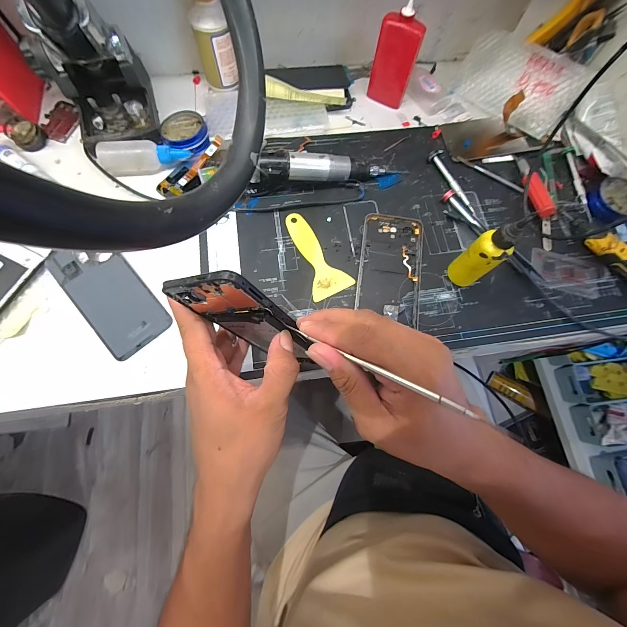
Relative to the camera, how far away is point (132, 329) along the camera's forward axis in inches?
13.30

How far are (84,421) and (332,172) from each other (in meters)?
1.161

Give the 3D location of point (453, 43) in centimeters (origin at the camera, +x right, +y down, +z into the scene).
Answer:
(21.8, -42.0, 45.4)

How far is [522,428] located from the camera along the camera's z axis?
0.959 metres

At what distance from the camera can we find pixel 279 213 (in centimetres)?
38.8

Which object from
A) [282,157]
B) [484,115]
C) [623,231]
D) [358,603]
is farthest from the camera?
[484,115]

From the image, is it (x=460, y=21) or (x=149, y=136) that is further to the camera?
(x=460, y=21)

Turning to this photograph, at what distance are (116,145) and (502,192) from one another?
512 mm

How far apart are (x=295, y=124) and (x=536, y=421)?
1.113 meters

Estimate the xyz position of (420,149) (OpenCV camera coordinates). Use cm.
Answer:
(15.6, -23.9, 42.5)

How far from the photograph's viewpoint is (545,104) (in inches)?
15.85

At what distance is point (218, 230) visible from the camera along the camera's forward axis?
0.377 m

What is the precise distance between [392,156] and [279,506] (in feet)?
1.755

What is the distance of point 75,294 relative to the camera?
34.2cm

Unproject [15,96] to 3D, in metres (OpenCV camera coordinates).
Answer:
(-0.393, -0.286, 0.384)

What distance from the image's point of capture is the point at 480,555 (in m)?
0.293

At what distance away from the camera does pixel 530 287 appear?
36.4 centimetres

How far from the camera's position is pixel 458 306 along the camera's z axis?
0.358 m

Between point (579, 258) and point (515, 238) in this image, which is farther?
point (579, 258)

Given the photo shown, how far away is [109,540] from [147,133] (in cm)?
116.3

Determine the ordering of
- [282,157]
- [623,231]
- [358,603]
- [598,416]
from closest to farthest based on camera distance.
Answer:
[358,603], [282,157], [623,231], [598,416]

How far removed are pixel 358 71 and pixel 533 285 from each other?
41.3 centimetres
